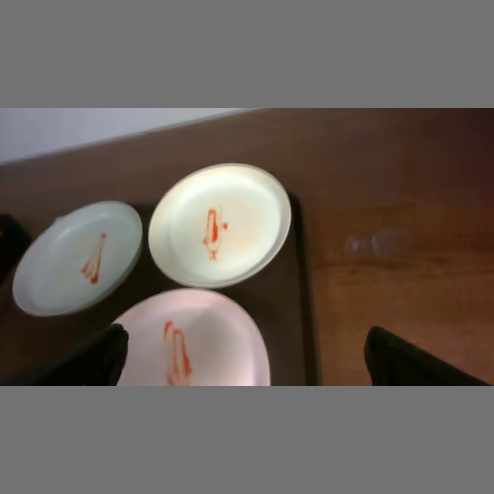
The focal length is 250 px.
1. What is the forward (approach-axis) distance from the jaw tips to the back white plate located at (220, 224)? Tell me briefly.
Something like 10.3 in.
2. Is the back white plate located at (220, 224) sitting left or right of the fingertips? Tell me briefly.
left
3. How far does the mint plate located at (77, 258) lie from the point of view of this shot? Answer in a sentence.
It's roughly 14.5 in from the lens.
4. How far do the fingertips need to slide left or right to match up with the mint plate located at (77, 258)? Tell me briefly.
Looks like 9.8 in left.
